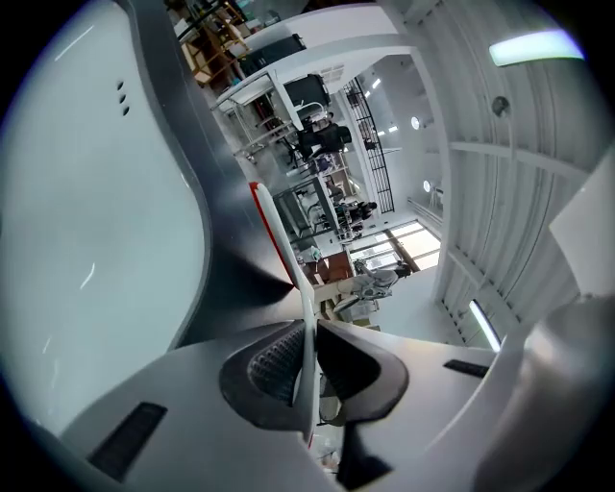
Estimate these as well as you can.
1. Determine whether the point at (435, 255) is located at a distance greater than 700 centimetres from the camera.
no
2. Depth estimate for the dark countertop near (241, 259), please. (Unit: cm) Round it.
13 centimetres
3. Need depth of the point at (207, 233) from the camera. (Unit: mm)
99 millimetres
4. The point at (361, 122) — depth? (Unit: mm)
4886 millimetres
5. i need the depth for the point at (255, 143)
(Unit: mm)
1297 millimetres
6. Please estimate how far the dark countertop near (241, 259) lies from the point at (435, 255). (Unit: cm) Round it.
596 centimetres
